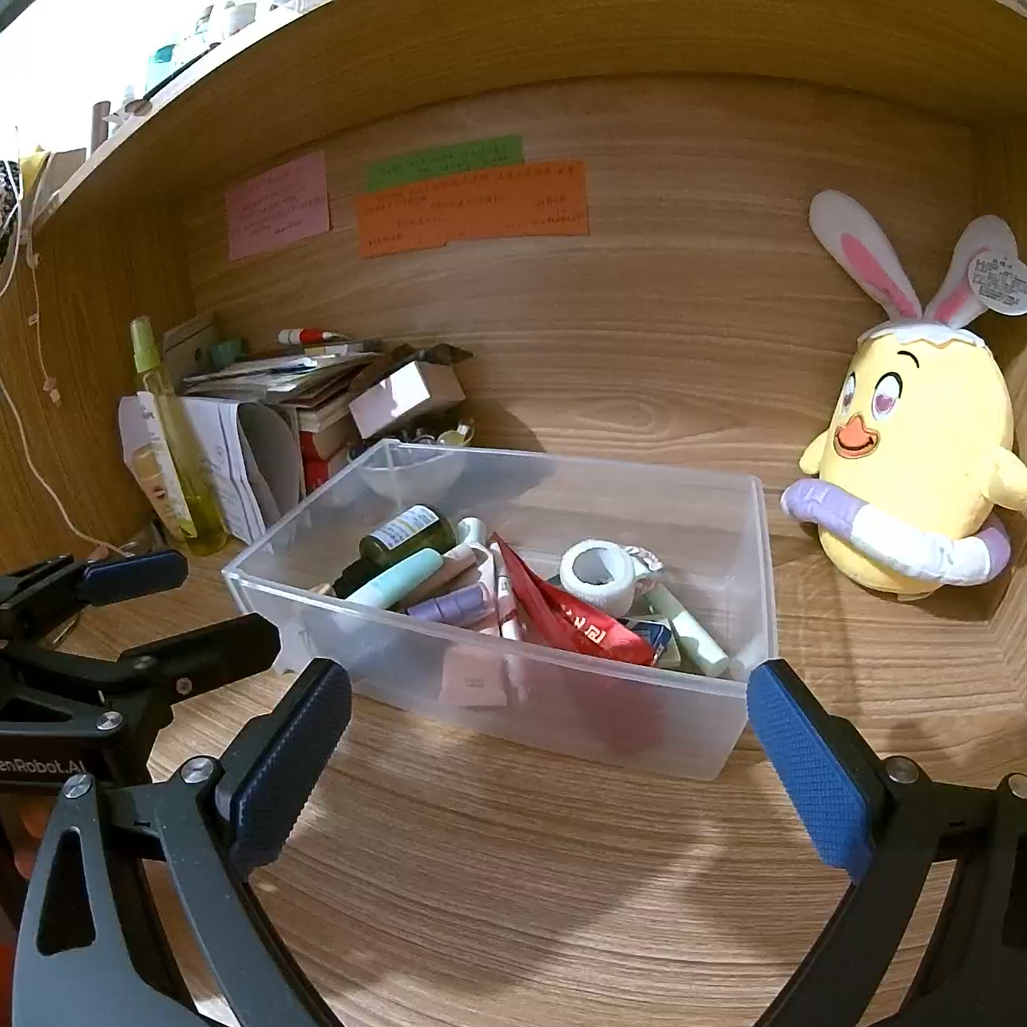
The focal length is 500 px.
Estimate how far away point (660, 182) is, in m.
0.294
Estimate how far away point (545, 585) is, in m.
0.232
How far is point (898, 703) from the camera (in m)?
0.209
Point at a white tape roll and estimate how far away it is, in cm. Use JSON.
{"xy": [596, 571], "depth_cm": 25.9}
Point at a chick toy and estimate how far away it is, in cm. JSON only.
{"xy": [912, 463], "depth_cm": 21.6}
